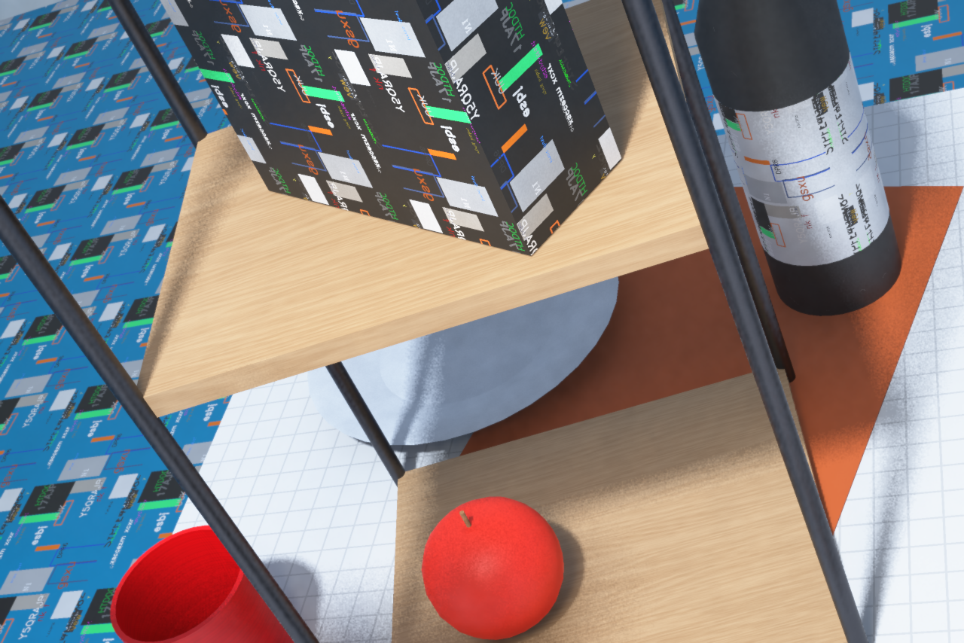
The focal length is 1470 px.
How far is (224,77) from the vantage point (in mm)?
616

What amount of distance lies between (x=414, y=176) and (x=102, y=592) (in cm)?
156.6

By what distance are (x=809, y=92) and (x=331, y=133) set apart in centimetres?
29.8

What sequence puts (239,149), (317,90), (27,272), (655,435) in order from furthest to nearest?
(655,435) → (239,149) → (317,90) → (27,272)

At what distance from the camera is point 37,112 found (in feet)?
10.849

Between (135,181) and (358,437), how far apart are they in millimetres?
2080

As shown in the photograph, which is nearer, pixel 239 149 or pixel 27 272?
pixel 27 272

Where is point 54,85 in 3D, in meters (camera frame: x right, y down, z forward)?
(-0.986, -0.545, 3.388)

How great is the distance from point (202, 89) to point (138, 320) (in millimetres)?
762

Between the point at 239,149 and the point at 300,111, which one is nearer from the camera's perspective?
the point at 300,111

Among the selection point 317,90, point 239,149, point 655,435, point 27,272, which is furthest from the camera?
point 655,435

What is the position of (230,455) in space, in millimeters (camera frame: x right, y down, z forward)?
(-168, 90, 979)

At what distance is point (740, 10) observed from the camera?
2.463 ft

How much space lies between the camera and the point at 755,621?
0.710 meters

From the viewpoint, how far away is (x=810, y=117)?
30.66 inches

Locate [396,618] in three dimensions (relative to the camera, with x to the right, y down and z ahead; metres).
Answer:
(-0.046, 0.161, 0.798)

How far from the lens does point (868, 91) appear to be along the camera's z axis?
2.205 meters

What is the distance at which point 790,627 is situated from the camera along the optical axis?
2.298 ft

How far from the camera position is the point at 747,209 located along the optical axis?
970 millimetres

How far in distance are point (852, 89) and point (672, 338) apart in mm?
195

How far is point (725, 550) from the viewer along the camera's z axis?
2.458 ft

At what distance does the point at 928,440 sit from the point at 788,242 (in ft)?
0.462
